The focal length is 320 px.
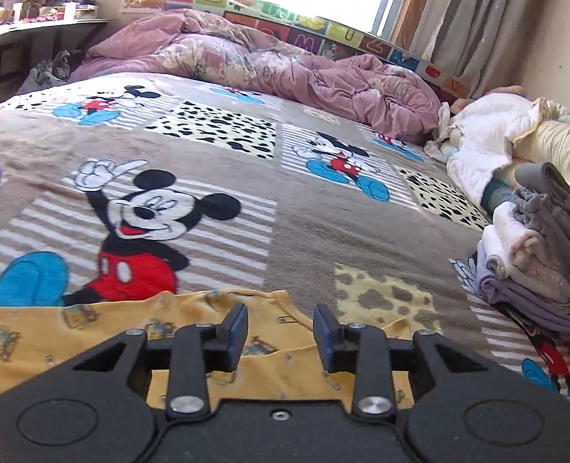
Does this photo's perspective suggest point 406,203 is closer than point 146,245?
No

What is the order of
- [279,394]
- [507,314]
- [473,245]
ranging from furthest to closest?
[473,245], [507,314], [279,394]

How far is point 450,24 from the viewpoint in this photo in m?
1.249

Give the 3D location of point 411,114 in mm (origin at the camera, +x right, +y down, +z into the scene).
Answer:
(532, -494, 1197)

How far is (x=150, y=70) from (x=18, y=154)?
0.865 meters

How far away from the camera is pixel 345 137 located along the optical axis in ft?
3.116

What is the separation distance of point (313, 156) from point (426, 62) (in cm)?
123.3

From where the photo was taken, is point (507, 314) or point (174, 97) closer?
point (507, 314)

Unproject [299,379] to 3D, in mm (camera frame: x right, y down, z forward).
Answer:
(12, 117, 232)

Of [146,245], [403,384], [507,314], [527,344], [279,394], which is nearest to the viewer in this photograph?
[279,394]

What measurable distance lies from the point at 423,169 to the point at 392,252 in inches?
24.98

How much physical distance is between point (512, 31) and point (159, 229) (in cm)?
200.7

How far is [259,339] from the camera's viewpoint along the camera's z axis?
0.256 metres

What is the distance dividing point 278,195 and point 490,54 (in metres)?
1.711

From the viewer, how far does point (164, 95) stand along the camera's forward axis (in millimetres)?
811

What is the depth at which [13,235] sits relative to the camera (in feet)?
0.813

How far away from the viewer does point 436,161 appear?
113.3 centimetres

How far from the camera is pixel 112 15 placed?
1.252 meters

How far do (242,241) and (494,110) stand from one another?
1123 millimetres

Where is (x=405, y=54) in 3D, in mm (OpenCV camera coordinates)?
(628, -923, 1383)

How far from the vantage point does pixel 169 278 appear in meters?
0.284

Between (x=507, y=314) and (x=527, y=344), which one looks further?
(x=507, y=314)

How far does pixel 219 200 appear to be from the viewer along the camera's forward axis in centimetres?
41.7
